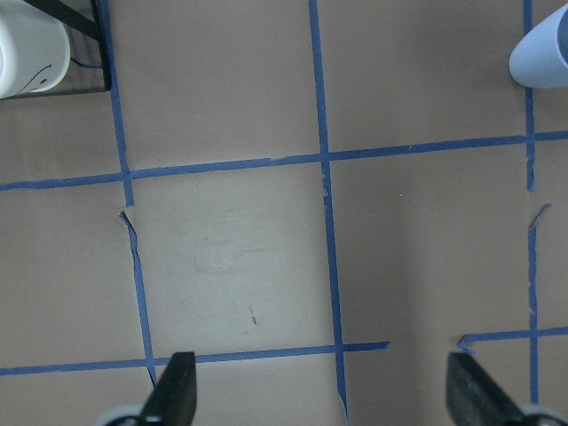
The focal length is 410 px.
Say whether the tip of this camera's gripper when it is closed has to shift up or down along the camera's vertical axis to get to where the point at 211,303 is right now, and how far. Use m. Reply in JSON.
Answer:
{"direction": "down", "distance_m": 0.057}

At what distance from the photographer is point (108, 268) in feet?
1.69

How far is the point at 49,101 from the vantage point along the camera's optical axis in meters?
0.49

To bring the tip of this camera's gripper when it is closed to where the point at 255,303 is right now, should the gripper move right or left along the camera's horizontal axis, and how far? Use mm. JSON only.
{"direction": "left", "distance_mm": 53}

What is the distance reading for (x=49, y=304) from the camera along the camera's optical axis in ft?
1.71

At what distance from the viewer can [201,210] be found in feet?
1.65

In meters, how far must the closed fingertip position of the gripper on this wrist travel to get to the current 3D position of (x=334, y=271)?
0.35

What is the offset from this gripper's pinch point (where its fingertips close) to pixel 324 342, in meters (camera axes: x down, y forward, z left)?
(0.106, 0.358, -0.034)

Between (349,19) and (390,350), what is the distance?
0.40 m

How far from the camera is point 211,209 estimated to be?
50.2 centimetres

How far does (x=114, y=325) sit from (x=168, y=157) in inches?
8.87

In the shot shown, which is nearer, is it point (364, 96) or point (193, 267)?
point (364, 96)

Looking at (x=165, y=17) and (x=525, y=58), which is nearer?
(x=525, y=58)

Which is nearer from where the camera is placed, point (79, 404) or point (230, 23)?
point (230, 23)

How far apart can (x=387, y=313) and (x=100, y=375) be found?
378 millimetres

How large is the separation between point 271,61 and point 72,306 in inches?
15.46

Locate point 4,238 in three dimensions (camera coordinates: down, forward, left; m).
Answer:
(0.033, 0.512, 0.354)

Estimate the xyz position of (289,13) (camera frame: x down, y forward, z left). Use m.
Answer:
(-0.228, 0.471, -0.002)

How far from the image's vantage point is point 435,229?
1.631 ft

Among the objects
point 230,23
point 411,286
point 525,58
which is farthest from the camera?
point 411,286

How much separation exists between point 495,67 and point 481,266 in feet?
0.77

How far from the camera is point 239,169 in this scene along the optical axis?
0.49m

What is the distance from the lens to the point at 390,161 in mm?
489

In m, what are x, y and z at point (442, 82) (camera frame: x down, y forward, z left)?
(-0.150, 0.476, -0.179)

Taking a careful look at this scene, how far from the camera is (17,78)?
345 millimetres

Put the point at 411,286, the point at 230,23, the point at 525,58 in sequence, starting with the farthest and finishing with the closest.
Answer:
the point at 411,286 → the point at 230,23 → the point at 525,58

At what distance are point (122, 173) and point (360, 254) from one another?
0.31m
